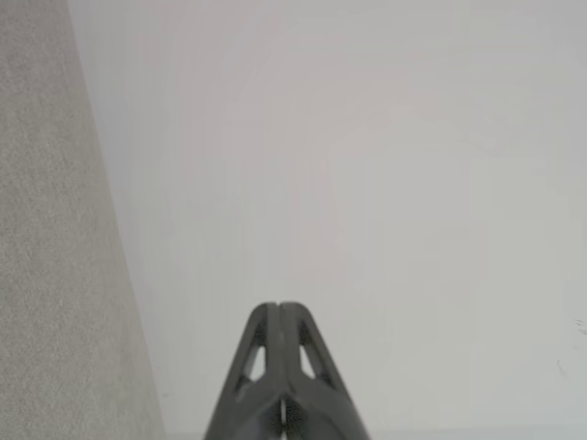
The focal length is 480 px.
measured depth of the surface at (71, 361):
28.5 centimeters.
camera distance difference the surface at (117, 308) vs the surface at (35, 65):
9.0 centimeters.
the surface at (62, 337) observed depth:
27.5 centimeters.
depth at the surface at (50, 40):
29.4 centimeters.
estimated 3D distance, the surface at (56, 118) to the surface at (62, 337):
13.5 centimeters.
point-to-point distance the surface at (117, 308)–the surface at (35, 65):
18.3 centimeters.
